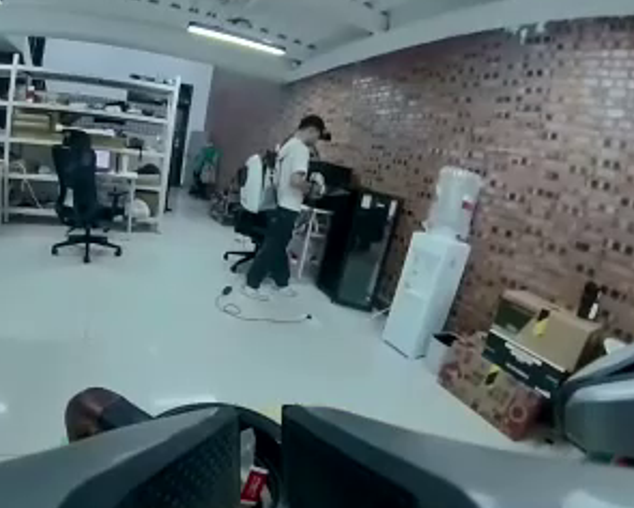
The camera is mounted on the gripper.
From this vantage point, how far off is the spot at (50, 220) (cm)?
323.7
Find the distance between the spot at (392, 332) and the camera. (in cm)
235.9
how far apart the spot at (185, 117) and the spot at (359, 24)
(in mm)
3895
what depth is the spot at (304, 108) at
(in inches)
170.3
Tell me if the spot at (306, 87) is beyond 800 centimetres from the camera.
no
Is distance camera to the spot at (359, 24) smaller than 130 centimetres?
no
